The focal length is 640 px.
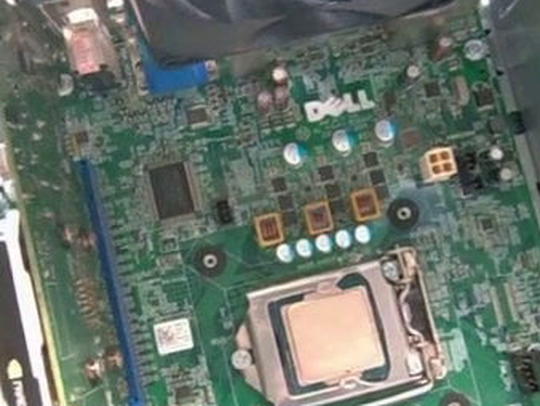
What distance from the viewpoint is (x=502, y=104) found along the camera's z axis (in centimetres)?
24.8

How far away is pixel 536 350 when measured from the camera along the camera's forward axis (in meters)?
0.226

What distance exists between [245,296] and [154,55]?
0.319 ft

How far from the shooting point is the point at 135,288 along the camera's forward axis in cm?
23.7

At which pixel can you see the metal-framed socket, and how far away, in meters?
(264, 378), 0.229 meters

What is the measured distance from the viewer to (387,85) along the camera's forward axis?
0.247 meters

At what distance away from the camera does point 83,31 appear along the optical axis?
223 millimetres

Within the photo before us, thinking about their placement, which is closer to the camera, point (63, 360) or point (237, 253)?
point (63, 360)

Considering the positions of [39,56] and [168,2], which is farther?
[39,56]

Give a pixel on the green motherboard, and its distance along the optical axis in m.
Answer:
[184,275], 0.238 m

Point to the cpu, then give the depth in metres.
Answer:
(334,336), 0.228 metres

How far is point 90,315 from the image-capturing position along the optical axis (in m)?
0.200

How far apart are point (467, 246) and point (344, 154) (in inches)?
2.32

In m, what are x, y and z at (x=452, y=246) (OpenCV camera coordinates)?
(0.070, 0.017, 0.239)

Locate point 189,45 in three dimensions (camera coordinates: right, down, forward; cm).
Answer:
(-2.3, -4.5, 18.3)

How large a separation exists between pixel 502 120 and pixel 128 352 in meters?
0.165

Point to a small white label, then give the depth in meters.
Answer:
(170, 336), 0.234 meters

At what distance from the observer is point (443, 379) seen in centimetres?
23.2

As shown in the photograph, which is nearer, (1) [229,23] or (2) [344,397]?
(1) [229,23]

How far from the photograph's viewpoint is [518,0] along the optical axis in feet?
0.775

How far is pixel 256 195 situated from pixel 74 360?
0.095 metres
